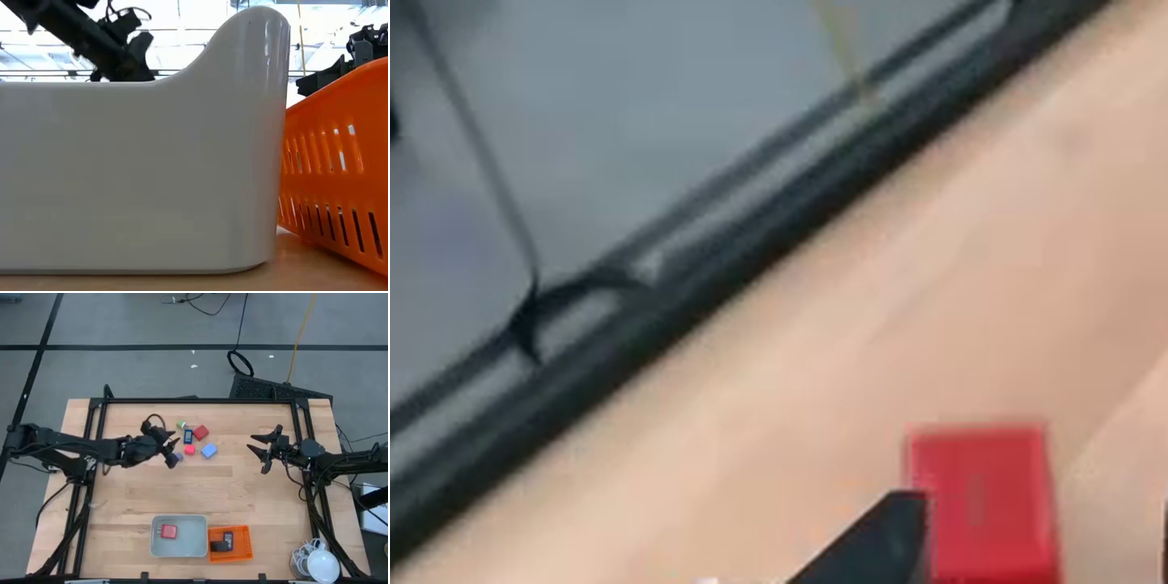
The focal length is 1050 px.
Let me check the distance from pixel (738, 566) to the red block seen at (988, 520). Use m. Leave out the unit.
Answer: 0.087
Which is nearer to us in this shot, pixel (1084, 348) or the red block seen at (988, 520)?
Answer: red block seen at (988, 520)
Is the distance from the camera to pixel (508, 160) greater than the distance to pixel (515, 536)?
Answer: Yes.
